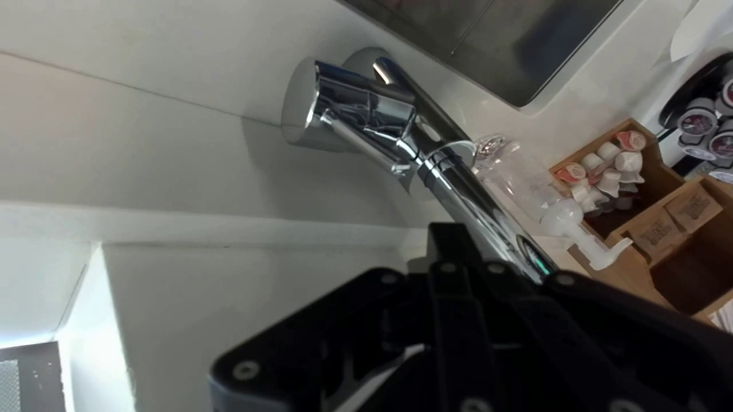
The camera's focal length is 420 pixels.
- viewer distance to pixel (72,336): 20.8 cm.
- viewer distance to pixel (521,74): 47.0 cm.
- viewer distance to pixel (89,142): 19.1 cm.
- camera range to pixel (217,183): 22.6 cm.
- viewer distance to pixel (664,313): 10.6 cm.
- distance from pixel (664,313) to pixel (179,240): 19.4 cm.
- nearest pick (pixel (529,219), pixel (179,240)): Pixel (179,240).
